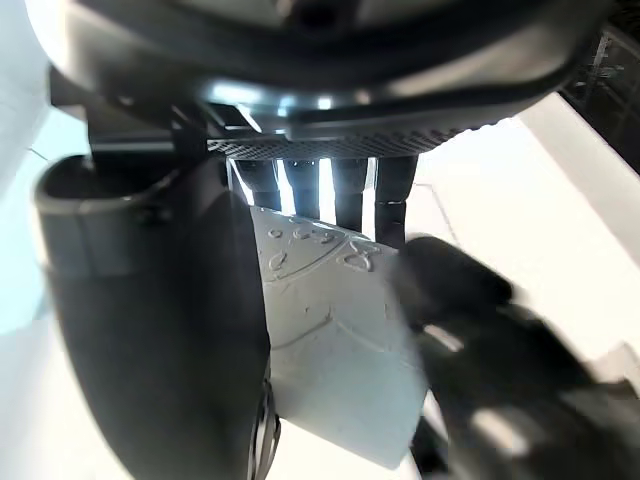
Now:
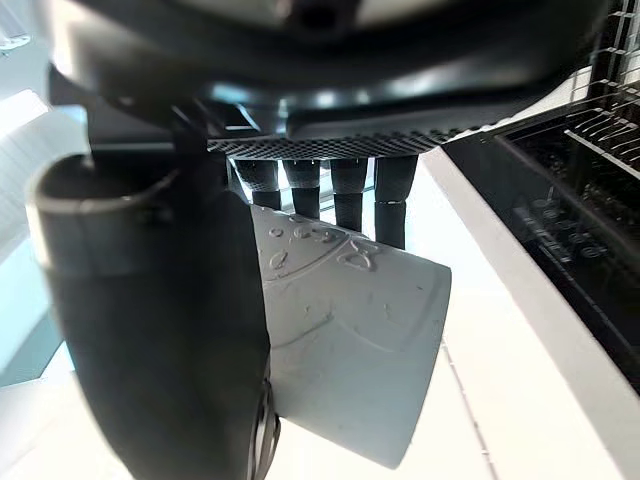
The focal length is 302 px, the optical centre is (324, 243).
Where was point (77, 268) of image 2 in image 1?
on the gripper
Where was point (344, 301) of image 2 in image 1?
moved
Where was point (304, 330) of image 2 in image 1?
moved
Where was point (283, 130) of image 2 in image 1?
on the gripper
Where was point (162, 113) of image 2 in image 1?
on the gripper
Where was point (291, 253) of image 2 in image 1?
moved
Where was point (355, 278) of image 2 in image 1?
moved
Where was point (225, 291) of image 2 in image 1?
on the gripper
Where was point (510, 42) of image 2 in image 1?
on the gripper
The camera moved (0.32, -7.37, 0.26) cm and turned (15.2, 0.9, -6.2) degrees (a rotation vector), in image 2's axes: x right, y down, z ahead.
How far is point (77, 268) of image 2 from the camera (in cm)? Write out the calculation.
Same point in image 1: it moves with the camera, so can't triangulate
Estimated depth ≈ 4.1 cm
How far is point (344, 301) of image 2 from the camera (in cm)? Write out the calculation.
Same point in image 1: it moved, so can't triangulate
Estimated depth ≈ 9.0 cm
